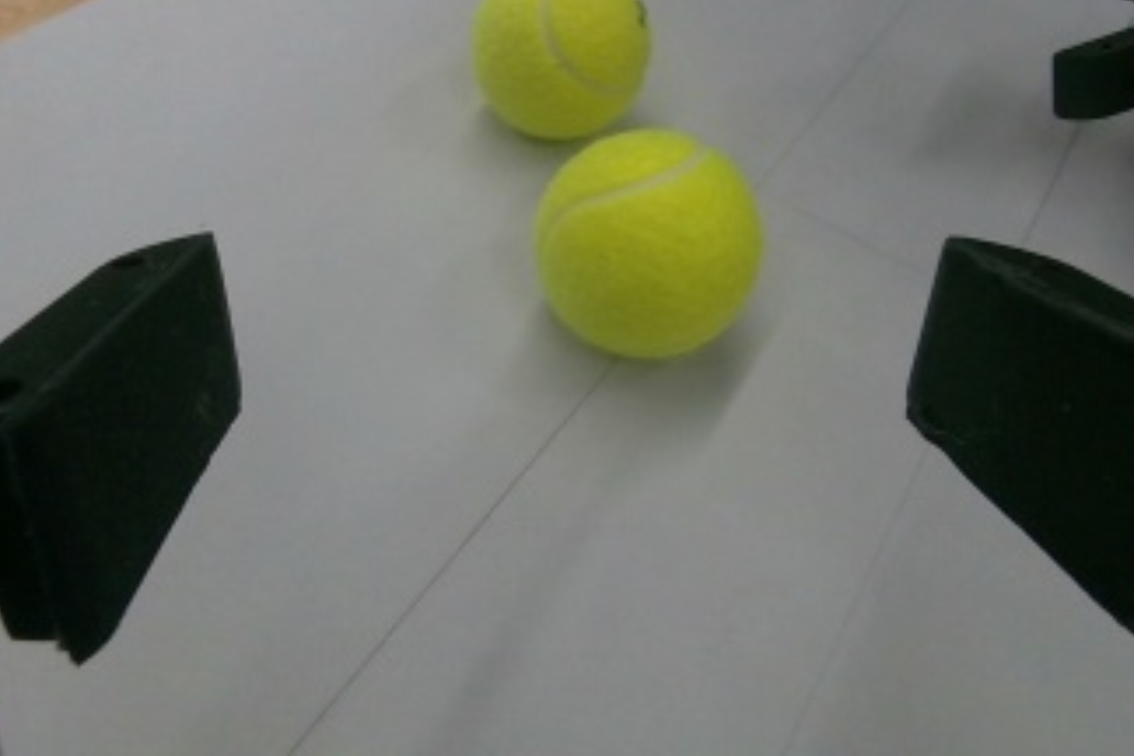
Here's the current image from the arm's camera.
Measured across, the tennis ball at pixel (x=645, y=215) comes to 6 cm.
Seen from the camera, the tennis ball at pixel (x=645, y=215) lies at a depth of 20 cm.
